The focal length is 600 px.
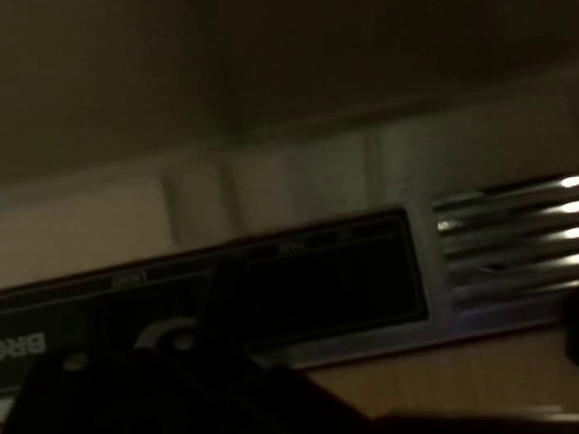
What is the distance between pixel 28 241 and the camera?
0.559 ft

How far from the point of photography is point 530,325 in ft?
0.492

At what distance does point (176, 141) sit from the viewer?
6.34 inches

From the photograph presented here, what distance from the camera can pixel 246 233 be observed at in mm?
162

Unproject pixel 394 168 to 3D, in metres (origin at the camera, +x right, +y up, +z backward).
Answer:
(0.028, 0.013, -0.158)

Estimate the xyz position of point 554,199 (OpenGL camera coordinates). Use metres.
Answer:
(0.067, 0.004, -0.152)

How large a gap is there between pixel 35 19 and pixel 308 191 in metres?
0.076

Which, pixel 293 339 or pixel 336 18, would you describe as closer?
pixel 336 18

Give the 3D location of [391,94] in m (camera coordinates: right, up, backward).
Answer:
(0.026, 0.032, -0.155)

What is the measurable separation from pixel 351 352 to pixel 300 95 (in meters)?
0.067

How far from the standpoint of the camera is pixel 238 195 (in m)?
0.163

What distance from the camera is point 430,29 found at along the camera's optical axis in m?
0.138

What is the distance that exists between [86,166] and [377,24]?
3.41 inches

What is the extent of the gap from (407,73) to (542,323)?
0.235 feet

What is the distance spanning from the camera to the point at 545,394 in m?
0.149

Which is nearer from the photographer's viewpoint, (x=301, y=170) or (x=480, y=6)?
(x=480, y=6)

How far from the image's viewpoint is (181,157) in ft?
0.539

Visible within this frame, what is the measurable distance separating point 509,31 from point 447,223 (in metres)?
0.049

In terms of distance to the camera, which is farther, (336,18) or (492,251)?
(492,251)

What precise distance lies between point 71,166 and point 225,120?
4.5 centimetres

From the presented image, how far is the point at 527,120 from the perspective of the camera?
154 mm
